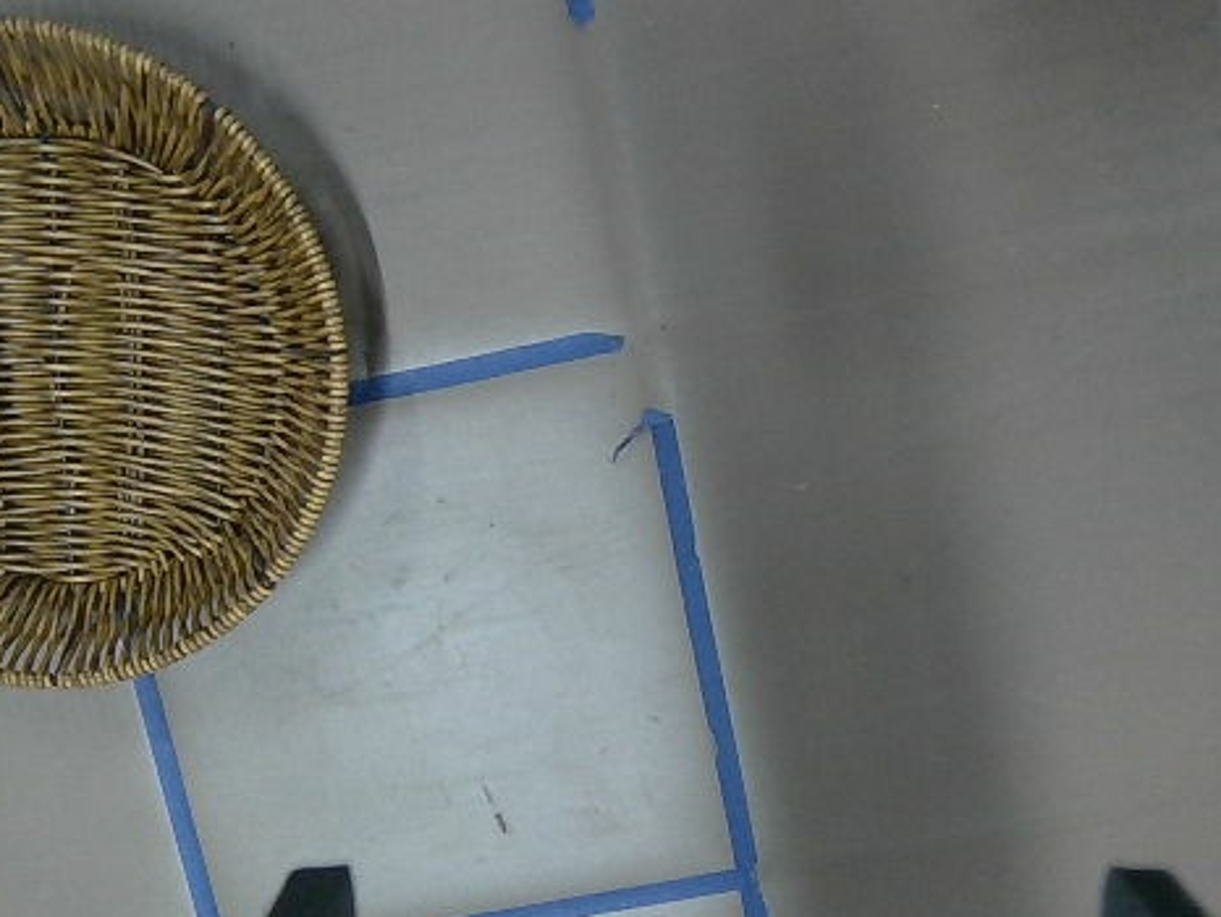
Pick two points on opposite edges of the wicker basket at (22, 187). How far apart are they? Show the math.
Actual size ≈ 24.6 cm
Edges: (52, 24), (52, 685)
Apparent size = 685 - 24 = 661 px
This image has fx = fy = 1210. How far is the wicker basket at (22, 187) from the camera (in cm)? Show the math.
Depth = focal length · actual size / apparent size = 1210 · 24.6 / 661 = 45.0 cm
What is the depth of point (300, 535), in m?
0.460
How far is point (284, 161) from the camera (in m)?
0.476
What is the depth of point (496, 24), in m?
0.466
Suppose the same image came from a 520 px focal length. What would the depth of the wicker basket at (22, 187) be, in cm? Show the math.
Depth = focal length · actual size / apparent size = 520 · 24.6 / 661 = 19.4 cm
